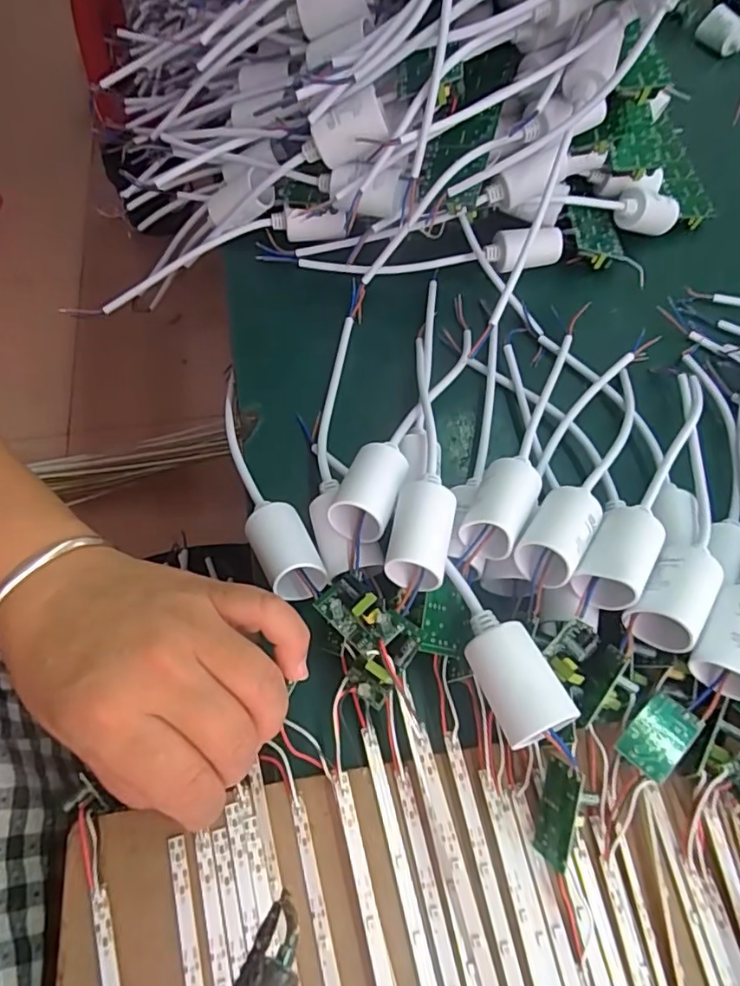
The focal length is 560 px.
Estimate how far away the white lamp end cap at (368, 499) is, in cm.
27.1
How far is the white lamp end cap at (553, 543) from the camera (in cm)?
26.4
